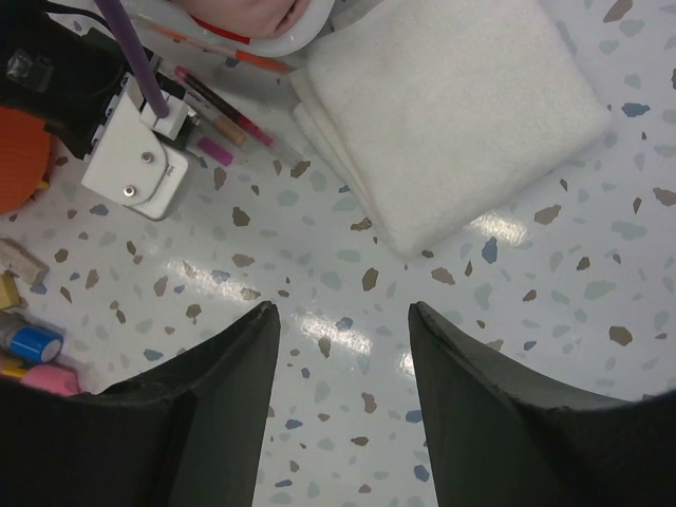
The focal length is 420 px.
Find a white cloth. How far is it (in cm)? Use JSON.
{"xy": [439, 105], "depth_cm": 31.3}
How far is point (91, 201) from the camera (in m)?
0.393
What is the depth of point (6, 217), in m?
0.406
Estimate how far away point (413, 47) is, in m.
0.313
